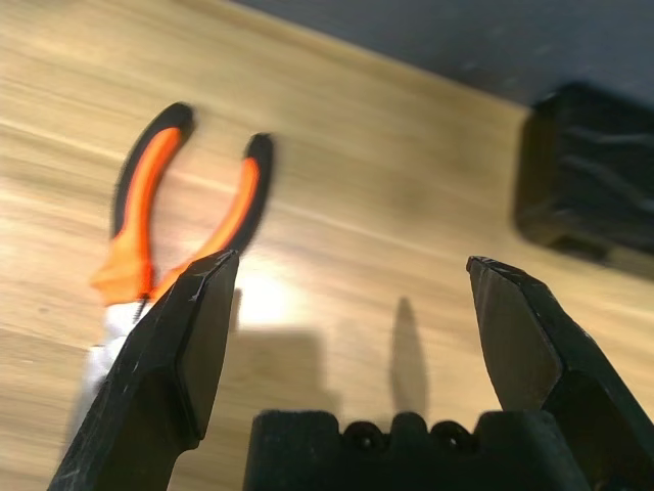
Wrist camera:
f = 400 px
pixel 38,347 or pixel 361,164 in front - pixel 38,347
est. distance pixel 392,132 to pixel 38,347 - 18.5 centimeters
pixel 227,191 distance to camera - 18.7 centimeters
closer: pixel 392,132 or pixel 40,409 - pixel 40,409
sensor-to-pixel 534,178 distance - 19.0 centimeters
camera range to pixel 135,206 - 17.0 centimeters
